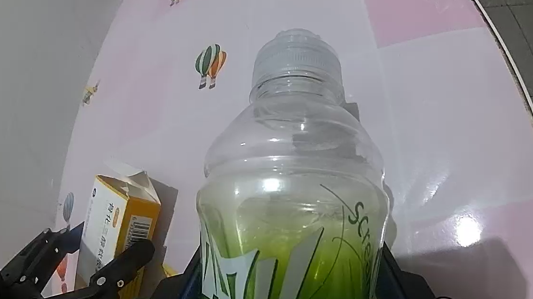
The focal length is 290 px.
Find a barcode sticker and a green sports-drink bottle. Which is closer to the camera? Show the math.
Barcode sticker: pixel (140, 226), depth ~ 18.5 cm
Green sports-drink bottle: pixel (293, 202), depth ~ 8.5 cm
Depths: 8.5 < 18.5
Closer to the camera: green sports-drink bottle
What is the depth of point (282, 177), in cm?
8.8
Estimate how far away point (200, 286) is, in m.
0.097
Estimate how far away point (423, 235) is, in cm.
12.1
